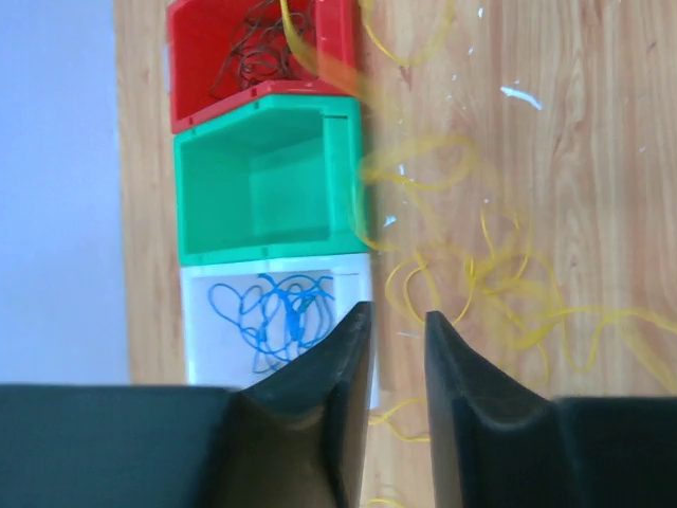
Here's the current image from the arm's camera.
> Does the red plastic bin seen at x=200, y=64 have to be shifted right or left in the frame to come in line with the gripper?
Right.
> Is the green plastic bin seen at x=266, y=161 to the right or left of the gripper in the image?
Left.
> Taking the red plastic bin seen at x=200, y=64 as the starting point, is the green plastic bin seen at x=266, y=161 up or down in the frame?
Down.
